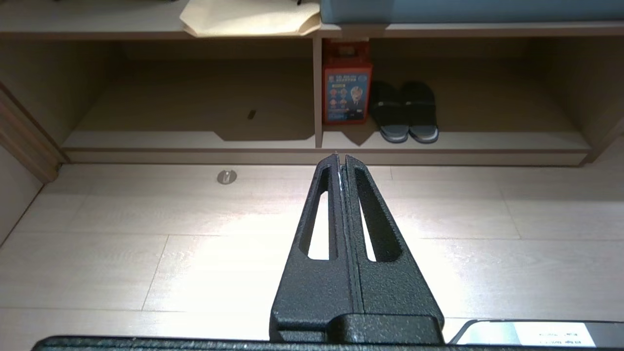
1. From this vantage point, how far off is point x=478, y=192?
Roughly 915mm
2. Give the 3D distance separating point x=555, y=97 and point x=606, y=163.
Roughly 255mm
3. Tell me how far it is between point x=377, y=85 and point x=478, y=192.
Roughly 461mm
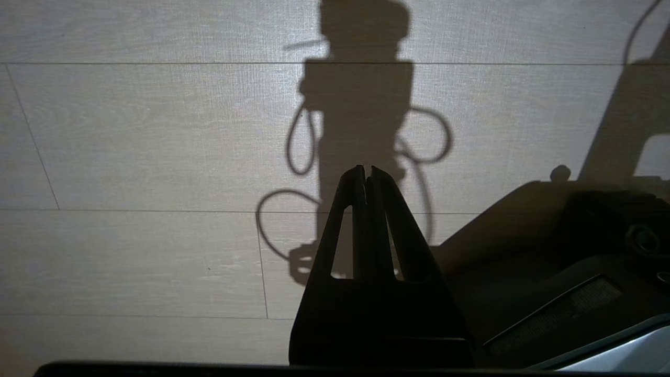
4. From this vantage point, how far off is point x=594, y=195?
Roughly 452mm
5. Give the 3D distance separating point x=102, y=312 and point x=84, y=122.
Roughly 329mm
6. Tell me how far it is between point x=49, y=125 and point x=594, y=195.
Roughly 723mm
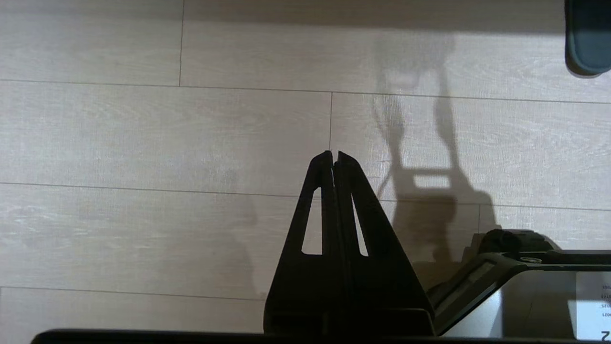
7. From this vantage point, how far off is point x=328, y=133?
Roughly 579mm
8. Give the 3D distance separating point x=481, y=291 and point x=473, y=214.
Roughly 268mm
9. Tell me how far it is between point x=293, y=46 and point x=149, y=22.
Roughly 279mm
